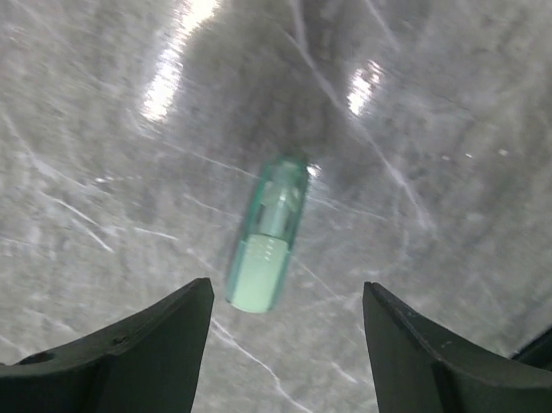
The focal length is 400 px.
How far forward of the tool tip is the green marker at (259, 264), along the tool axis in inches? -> About 1.2 in along the axis.
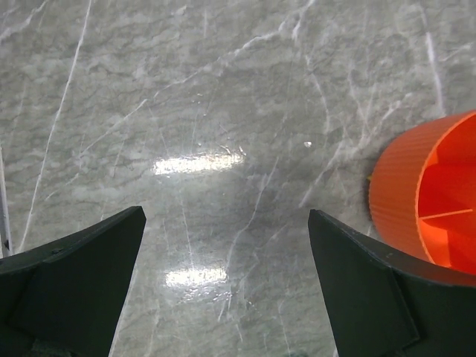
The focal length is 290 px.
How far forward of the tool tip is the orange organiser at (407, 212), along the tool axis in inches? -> About 1.7 in along the axis.
